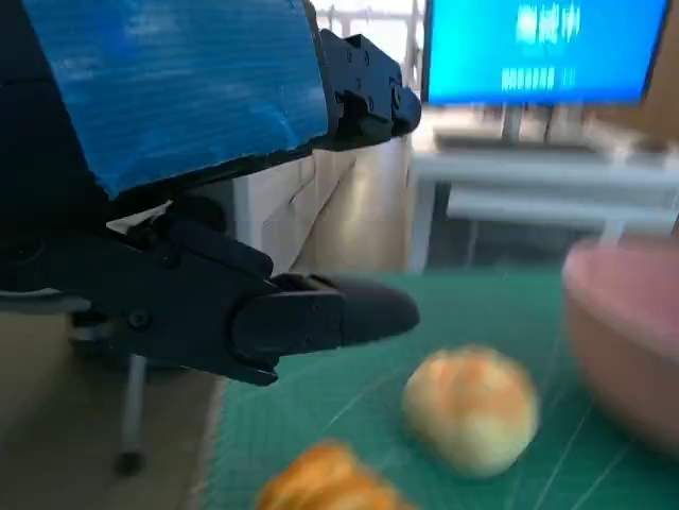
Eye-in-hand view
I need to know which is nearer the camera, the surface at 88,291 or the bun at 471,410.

surface at 88,291

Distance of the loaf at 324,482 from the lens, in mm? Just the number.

185

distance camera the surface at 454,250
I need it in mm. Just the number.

1180

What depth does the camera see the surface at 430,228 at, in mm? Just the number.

1143

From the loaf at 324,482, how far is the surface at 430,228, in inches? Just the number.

39.7

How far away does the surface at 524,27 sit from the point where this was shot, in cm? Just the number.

91.6

